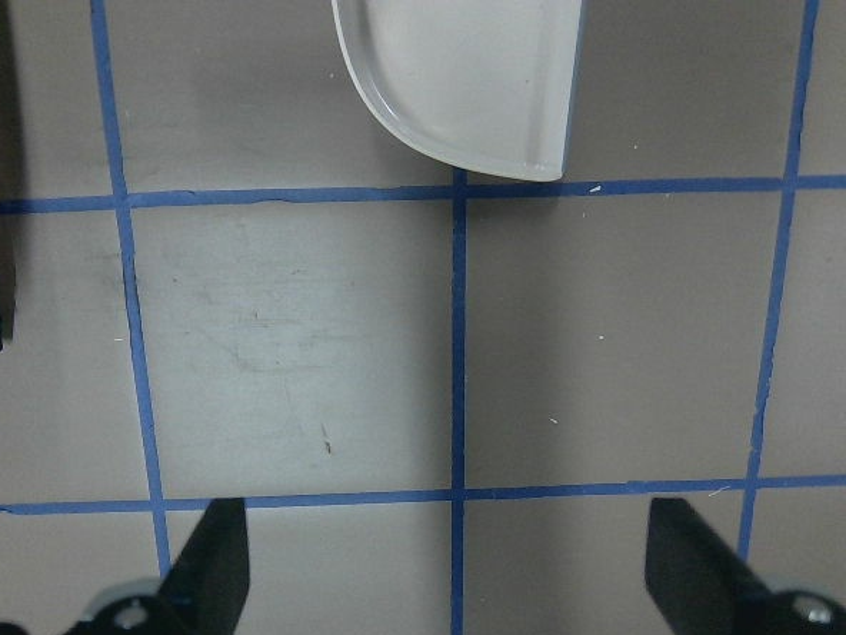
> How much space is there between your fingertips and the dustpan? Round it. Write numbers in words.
thirty-seven centimetres
